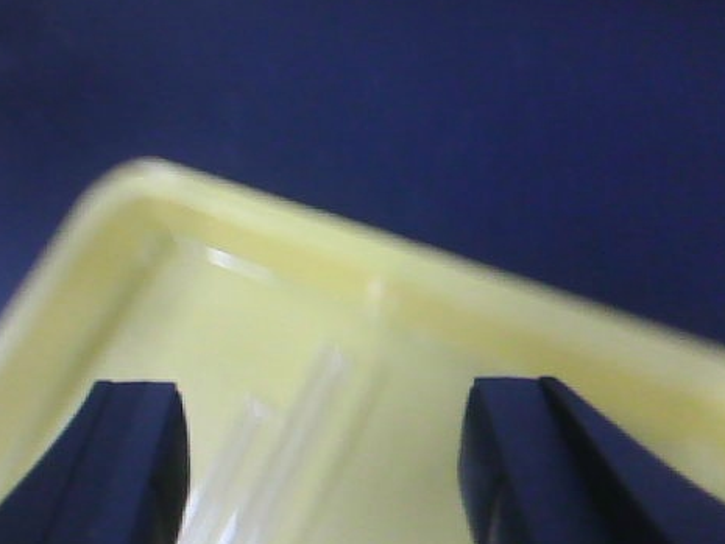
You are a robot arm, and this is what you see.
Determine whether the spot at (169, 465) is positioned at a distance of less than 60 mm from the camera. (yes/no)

No

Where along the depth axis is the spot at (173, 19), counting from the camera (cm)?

47.6

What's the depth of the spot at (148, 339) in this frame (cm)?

36.2

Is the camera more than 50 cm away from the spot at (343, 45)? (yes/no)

No

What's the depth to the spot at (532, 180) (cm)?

33.6

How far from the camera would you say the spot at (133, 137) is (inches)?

17.1

